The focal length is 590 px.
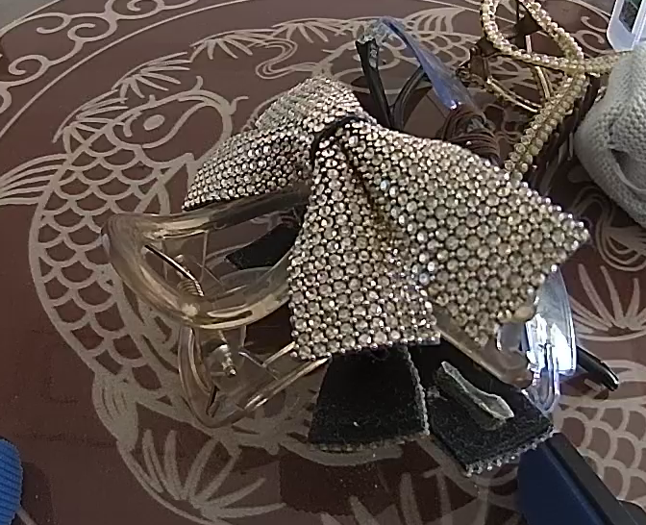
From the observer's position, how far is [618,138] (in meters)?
0.134

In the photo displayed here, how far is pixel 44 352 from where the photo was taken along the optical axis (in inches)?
4.89

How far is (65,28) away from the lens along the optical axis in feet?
0.675

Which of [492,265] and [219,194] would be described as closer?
[492,265]

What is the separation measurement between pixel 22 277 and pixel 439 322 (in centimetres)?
10.7

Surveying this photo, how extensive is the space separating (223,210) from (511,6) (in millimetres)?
151

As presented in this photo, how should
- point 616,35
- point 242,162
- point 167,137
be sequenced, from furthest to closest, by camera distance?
1. point 616,35
2. point 167,137
3. point 242,162

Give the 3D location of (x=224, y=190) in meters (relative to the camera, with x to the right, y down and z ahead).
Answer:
(-0.018, -0.013, 0.104)

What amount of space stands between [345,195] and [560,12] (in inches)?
8.34

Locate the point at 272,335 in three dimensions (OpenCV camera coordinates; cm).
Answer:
(-0.8, 1.2, 9.9)

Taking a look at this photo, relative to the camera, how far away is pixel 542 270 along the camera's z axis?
7.3 cm

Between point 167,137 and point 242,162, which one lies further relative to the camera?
point 167,137

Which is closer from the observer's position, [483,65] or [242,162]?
[242,162]

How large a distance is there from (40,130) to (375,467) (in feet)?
0.461

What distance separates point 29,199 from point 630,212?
0.559 ft

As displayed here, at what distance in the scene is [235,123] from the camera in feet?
0.572

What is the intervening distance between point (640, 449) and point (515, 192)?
0.276ft

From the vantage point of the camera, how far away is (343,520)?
109mm

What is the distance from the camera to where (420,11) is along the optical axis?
22.5cm

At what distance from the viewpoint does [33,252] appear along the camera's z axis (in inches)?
5.53

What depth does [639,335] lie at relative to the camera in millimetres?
140

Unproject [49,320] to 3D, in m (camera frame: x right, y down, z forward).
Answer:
(-0.065, 0.014, 0.129)

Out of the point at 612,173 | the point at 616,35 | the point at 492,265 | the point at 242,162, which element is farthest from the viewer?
the point at 616,35
